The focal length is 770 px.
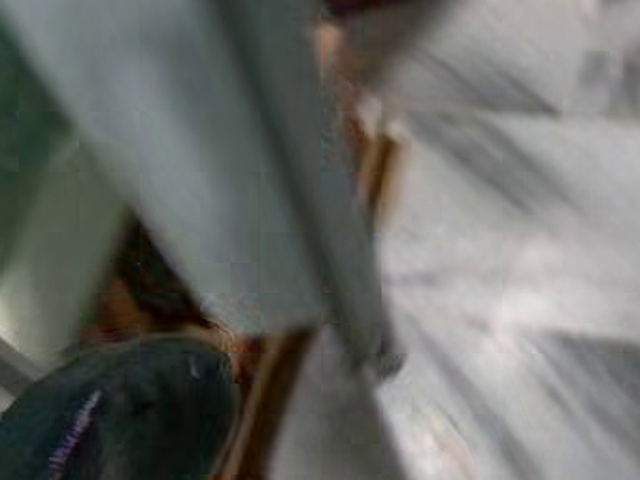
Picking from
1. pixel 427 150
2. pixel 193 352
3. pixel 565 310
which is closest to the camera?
pixel 193 352

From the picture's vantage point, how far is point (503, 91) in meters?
1.057

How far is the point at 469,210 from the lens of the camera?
958mm

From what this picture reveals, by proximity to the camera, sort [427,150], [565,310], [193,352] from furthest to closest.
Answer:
[427,150]
[565,310]
[193,352]

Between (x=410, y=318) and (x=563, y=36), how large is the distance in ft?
1.625

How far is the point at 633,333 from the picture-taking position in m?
0.835

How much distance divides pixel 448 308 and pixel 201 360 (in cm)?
81.2

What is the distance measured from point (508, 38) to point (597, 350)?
500mm

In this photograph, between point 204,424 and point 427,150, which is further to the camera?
point 427,150

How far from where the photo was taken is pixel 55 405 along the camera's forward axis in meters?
0.073

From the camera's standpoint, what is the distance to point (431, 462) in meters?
0.798

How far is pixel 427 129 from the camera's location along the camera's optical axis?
104.3cm

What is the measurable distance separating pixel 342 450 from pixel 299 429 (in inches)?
2.18

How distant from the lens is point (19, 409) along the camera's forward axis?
0.078 meters

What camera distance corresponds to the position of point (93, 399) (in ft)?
0.241

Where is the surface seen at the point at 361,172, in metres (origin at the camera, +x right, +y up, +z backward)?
(0.053, 0.082, -0.967)

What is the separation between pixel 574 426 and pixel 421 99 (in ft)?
1.648

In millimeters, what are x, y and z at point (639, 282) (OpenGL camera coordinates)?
(372, -49, -866)

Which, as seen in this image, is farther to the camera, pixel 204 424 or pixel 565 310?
pixel 565 310

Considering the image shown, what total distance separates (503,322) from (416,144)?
286 millimetres

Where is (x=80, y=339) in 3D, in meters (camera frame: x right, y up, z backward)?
(-0.187, -0.079, -0.610)

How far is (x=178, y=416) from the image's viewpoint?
89 mm
